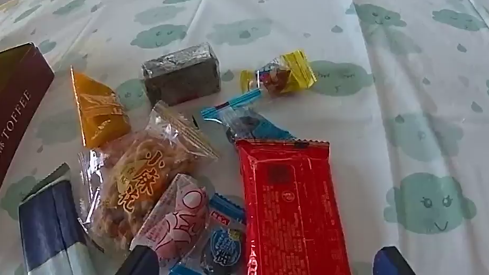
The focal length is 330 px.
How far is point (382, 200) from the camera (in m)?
0.197
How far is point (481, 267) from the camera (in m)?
0.162
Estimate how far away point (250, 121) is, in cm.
21.1
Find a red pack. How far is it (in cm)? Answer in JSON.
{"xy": [298, 267], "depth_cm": 15.8}
